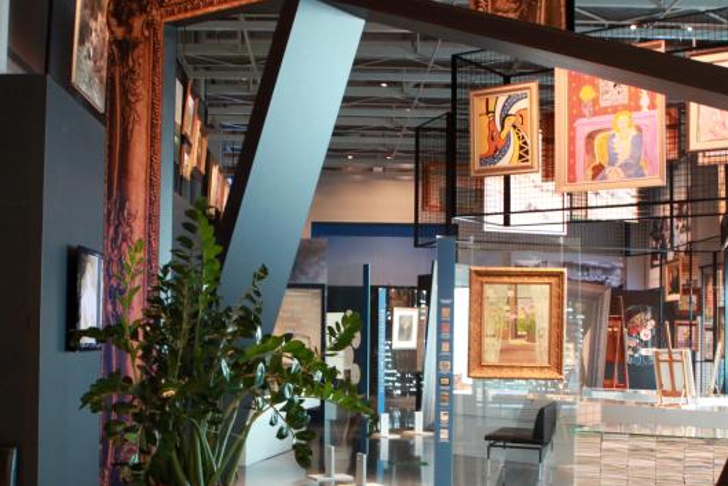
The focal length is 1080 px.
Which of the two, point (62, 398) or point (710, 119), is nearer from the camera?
point (62, 398)

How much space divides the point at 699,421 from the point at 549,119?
26.4 feet

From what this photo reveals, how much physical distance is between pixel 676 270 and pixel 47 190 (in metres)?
16.1

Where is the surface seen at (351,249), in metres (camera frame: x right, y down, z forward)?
(-0.32, 0.18, 27.82)

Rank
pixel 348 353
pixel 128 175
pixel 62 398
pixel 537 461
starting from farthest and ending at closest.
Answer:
pixel 348 353
pixel 537 461
pixel 62 398
pixel 128 175

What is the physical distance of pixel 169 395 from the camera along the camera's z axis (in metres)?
4.70

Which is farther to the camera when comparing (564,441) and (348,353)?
(348,353)

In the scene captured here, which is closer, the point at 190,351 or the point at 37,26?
the point at 190,351

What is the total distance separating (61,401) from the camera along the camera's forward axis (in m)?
7.71

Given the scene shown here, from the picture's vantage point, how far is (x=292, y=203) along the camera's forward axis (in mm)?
5059

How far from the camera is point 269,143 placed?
4.86m

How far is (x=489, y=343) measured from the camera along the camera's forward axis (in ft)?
31.0

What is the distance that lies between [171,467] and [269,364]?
0.61 meters

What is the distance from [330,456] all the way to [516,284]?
304 cm

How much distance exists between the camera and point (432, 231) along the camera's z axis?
22292 mm

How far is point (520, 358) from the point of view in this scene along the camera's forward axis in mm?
9400

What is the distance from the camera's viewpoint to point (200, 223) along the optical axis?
4.67 metres

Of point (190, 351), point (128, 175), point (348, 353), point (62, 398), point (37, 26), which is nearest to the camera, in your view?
point (190, 351)

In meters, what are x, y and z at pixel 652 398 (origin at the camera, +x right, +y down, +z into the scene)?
(3.11, 1.67, 11.61)

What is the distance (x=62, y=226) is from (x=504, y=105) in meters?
4.65

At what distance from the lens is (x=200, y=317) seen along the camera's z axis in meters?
4.66

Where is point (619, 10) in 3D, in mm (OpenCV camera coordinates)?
(3562, -3237, 14986)

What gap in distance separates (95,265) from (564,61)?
5.41 metres
